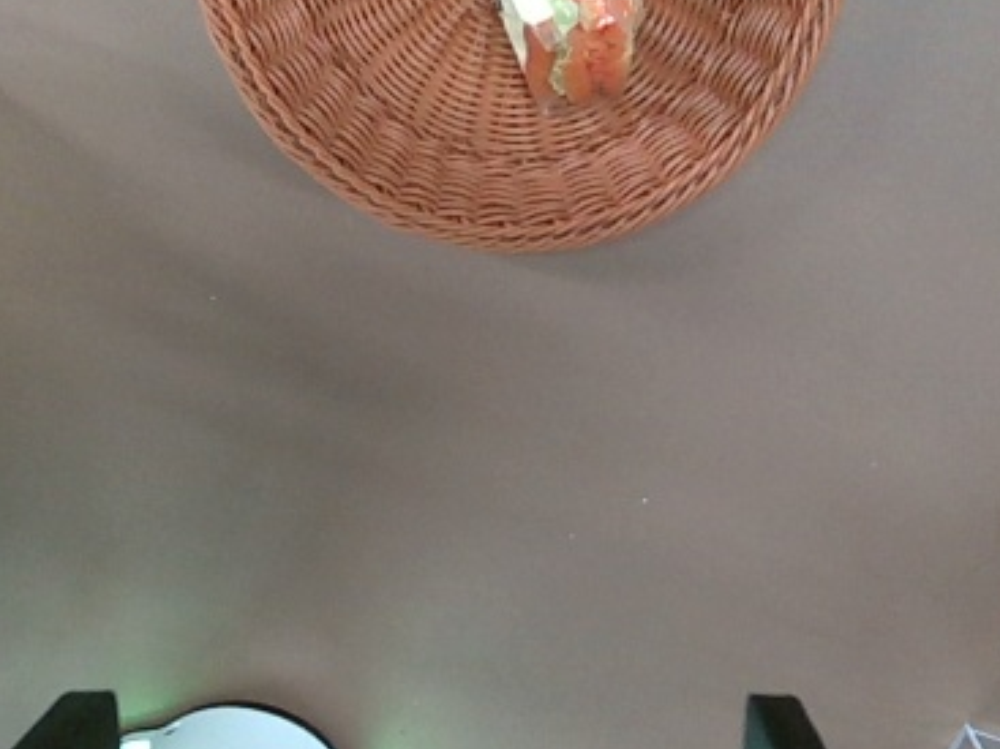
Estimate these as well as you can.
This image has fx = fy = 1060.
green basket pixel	Green basket not visible.
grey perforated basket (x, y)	Not in this picture.
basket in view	Yes.
